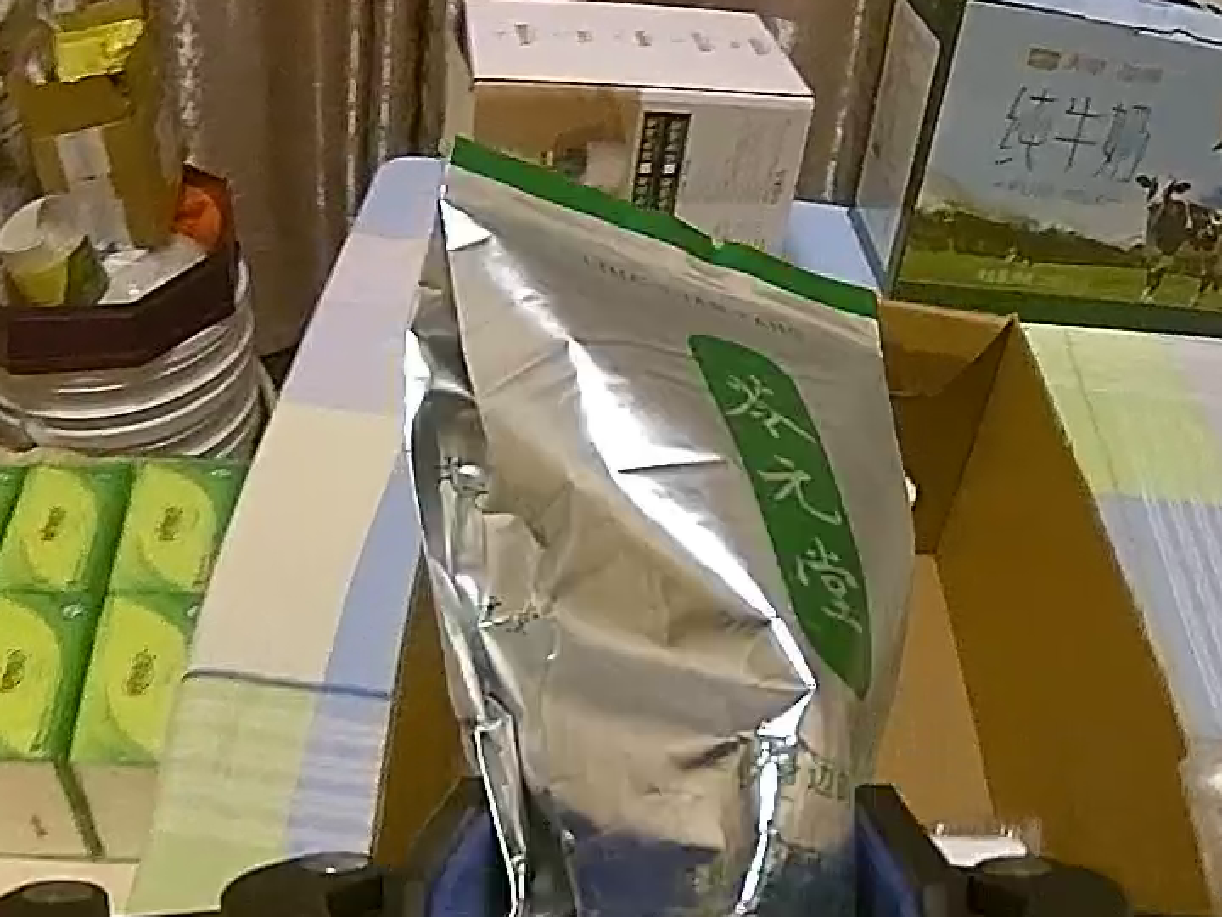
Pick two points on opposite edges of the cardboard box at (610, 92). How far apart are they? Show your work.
Actual size ~ 19.5 cm
Edges: (450, 51), (805, 143)
Size in the image = sqrt((805 - 450)**2 + (143 - 51)**2) = 367 px
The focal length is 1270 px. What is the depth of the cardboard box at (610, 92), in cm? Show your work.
Depth = focal length * actual size / size in the image = 1270 * 19.5 / 367 = 67.5 cm
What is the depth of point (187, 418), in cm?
114.2
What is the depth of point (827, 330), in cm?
16.9
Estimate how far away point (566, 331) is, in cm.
14.4
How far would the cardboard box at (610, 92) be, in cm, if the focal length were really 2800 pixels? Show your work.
Depth = focal length * actual size / size in the image = 2800 * 19.5 / 367 = 148.8 cm
